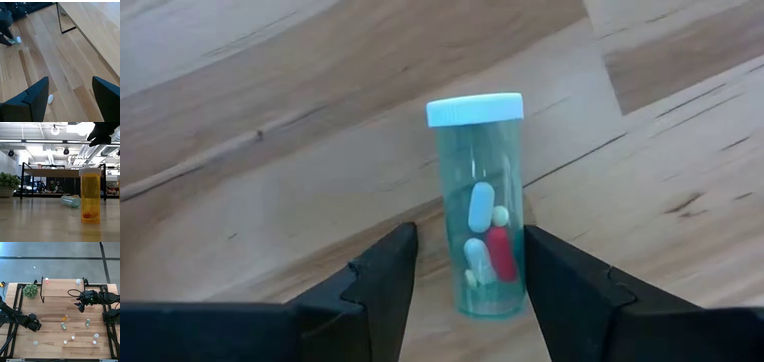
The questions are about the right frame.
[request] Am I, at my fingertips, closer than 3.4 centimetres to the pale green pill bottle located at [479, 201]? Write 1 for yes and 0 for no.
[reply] 1
